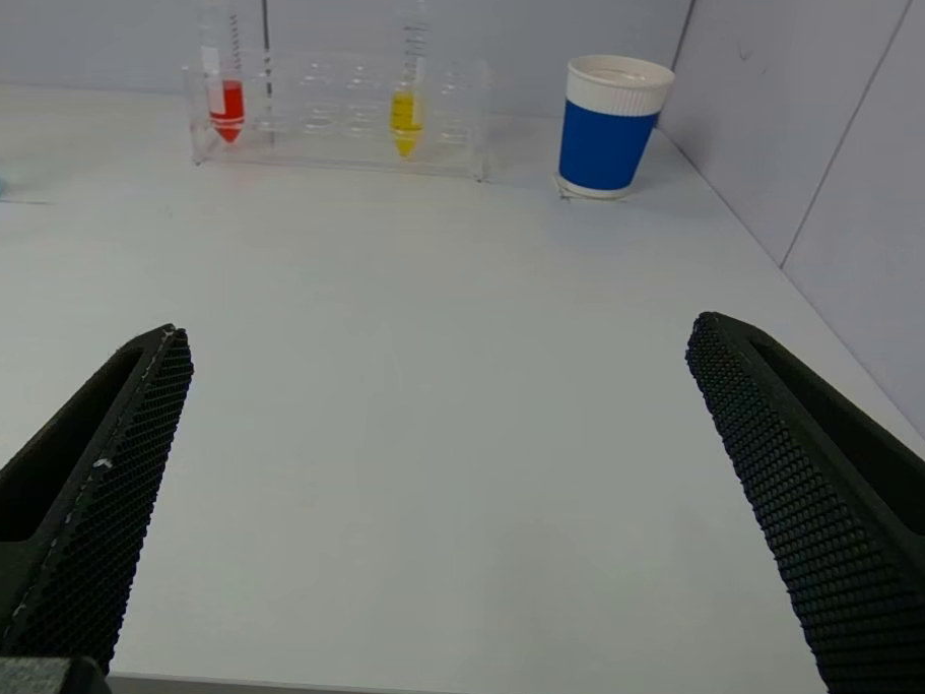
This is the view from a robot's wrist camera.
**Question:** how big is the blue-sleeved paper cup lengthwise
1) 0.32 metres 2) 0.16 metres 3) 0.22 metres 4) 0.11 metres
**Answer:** 4)

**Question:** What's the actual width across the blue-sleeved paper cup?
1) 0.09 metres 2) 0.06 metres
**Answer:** 2)

